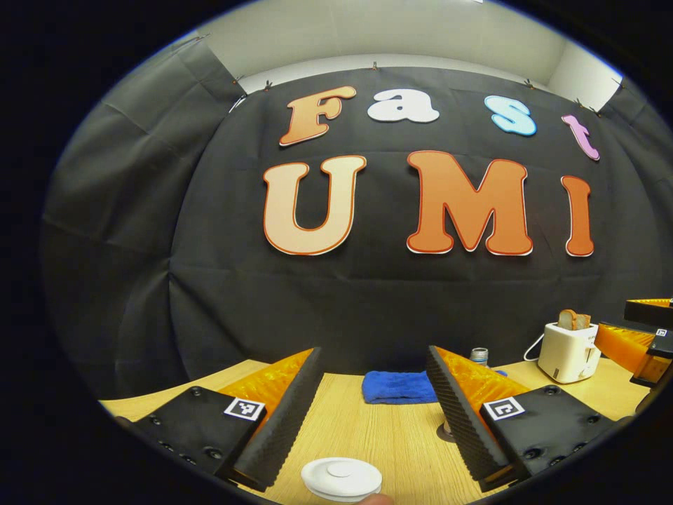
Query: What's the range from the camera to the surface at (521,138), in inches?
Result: 18.8
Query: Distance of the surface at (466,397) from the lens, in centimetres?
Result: 6.6
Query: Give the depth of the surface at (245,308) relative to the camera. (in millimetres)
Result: 623
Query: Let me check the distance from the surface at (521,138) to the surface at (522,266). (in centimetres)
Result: 52.0
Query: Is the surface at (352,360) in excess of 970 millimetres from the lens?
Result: No
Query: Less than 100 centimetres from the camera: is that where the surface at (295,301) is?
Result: Yes
